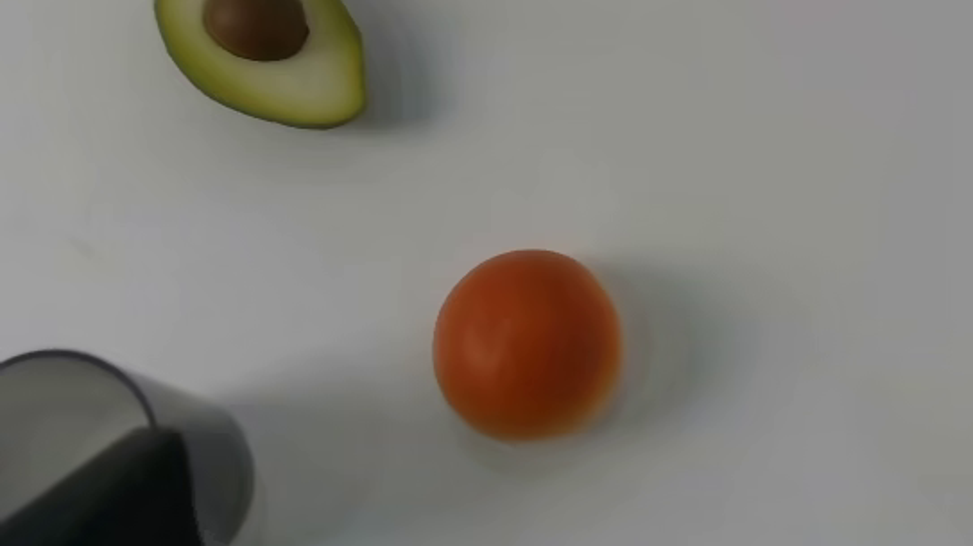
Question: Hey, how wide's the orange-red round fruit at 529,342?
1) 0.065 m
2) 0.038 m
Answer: 1

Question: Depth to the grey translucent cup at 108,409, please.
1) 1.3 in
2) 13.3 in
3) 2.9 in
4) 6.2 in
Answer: 2

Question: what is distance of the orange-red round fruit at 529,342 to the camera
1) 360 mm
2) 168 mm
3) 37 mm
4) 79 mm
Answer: 1

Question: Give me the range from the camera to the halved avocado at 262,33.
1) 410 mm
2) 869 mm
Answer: 1

